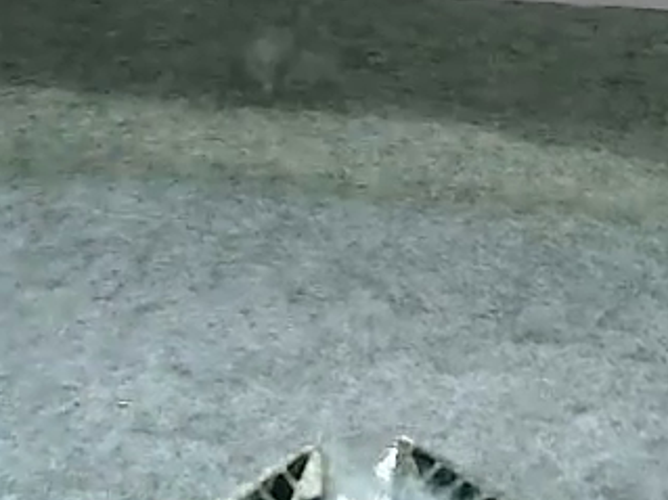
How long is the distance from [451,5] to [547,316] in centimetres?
19.8

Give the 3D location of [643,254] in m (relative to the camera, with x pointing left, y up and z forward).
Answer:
(-0.102, -0.001, 0.309)

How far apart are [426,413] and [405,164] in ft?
0.378

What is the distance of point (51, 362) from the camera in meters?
0.262

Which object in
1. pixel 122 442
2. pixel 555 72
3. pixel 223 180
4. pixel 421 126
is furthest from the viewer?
pixel 555 72

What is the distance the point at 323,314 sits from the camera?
0.281 metres

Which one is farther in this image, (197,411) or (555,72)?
(555,72)

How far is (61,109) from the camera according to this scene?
0.355m

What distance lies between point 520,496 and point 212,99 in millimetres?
200

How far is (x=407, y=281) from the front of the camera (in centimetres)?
29.4

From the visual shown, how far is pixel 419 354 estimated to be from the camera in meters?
0.270

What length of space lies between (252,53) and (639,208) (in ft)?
0.546

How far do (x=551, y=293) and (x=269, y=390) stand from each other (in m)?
0.096

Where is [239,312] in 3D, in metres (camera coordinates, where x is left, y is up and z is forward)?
(0.028, -0.019, 0.280)

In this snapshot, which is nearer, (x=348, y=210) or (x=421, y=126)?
(x=348, y=210)

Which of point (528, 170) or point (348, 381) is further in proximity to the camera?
point (528, 170)

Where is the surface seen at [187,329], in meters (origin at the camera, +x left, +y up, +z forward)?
(0.042, -0.023, 0.274)

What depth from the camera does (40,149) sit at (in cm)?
33.6

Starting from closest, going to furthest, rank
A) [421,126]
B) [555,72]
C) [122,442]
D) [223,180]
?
[122,442], [223,180], [421,126], [555,72]

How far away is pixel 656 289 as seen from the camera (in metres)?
0.296

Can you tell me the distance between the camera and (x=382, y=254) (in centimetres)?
30.3

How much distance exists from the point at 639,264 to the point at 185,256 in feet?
0.480

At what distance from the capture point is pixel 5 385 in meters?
0.255
